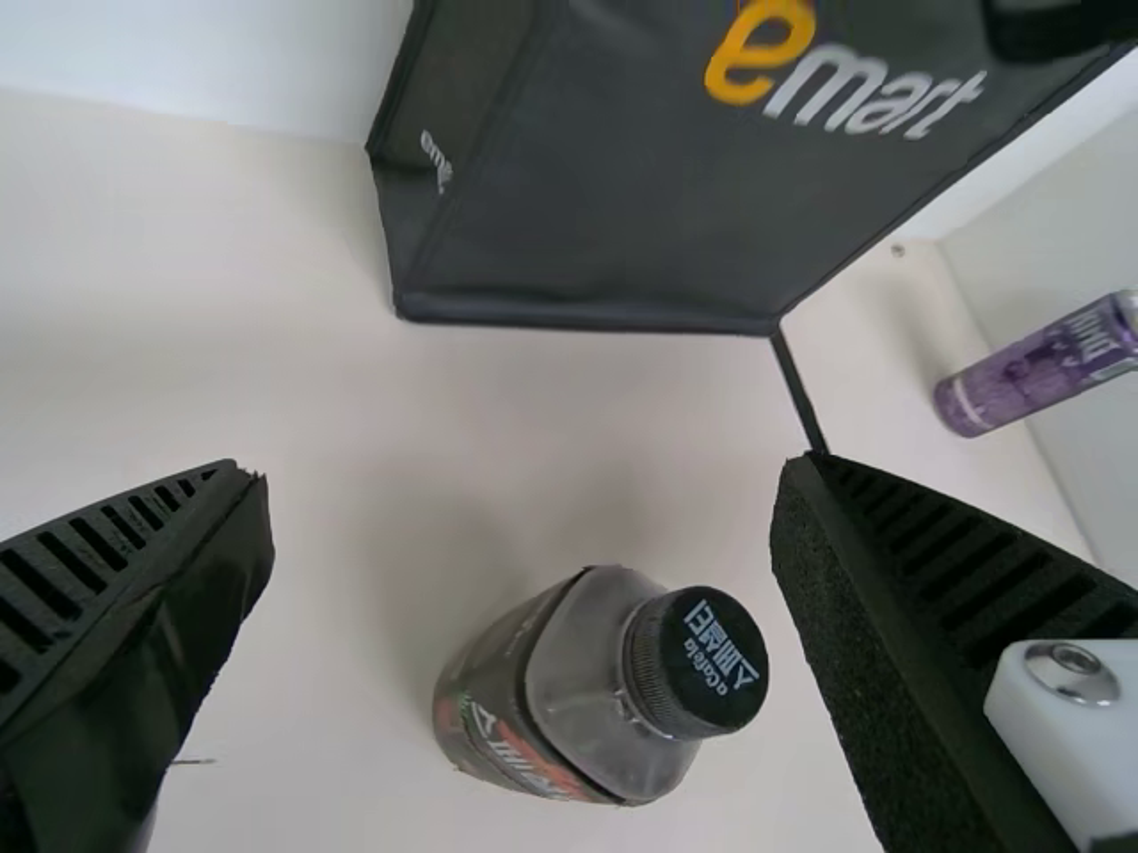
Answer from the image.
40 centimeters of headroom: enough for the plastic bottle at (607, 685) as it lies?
yes
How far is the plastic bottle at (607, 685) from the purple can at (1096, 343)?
47 centimeters
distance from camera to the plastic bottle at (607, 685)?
21 centimeters
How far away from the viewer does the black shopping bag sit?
34 centimeters
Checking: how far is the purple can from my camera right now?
48 centimeters
